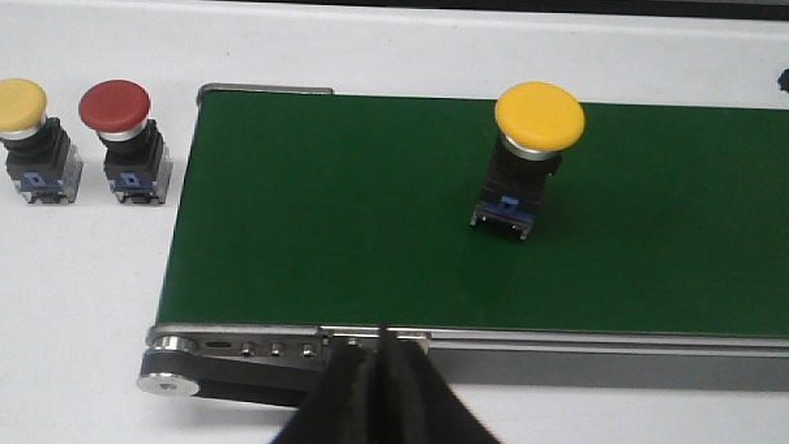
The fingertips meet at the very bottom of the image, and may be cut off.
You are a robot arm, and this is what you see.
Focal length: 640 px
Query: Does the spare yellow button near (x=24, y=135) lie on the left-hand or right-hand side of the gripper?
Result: left
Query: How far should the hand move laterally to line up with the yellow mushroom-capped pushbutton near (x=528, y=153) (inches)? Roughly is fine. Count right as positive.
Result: +3
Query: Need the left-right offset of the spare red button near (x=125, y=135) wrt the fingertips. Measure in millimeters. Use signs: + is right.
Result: -135
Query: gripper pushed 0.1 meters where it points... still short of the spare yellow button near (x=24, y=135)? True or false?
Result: True
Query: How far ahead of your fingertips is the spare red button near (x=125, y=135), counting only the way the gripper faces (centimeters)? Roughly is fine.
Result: 27
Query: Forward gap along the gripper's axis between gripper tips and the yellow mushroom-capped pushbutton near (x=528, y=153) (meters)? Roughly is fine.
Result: 0.19
